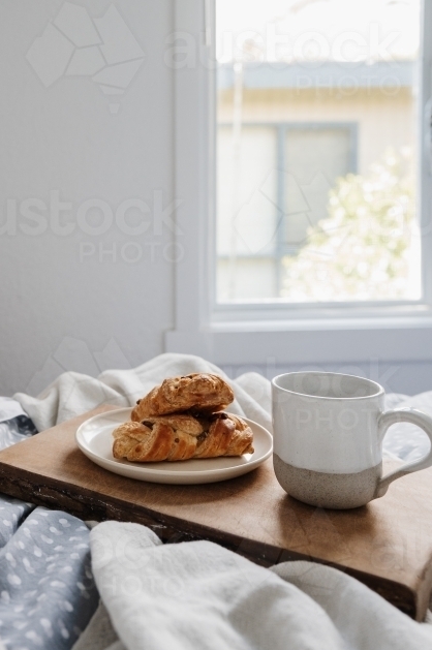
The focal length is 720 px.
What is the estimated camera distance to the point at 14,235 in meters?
2.11

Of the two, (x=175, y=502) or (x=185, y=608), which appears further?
(x=175, y=502)

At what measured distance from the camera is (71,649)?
0.59 metres

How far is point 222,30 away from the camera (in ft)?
7.14

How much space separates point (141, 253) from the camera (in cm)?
215

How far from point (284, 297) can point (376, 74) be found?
0.75 metres

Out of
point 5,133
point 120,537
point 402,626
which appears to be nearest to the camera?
point 402,626

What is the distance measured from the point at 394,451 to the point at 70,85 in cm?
151

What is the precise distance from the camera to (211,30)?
2.09m

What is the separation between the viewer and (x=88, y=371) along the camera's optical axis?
7.15 feet

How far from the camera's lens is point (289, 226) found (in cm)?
228

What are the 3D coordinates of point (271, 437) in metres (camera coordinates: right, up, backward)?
(0.07, -0.14, -0.93)

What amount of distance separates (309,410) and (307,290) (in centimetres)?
163

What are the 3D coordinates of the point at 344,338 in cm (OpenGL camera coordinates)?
(39, -4, -223)

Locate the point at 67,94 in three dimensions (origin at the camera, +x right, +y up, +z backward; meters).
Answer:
(-0.43, 0.67, -2.06)

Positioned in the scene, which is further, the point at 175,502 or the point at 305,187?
the point at 305,187

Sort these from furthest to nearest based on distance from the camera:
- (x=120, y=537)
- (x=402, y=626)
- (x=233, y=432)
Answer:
1. (x=233, y=432)
2. (x=120, y=537)
3. (x=402, y=626)

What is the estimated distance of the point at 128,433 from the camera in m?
0.82

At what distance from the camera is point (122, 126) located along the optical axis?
2.09 m

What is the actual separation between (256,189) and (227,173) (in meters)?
0.11

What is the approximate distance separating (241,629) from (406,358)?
5.83ft

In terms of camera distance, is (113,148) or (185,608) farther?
(113,148)

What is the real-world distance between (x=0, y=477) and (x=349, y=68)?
181 cm
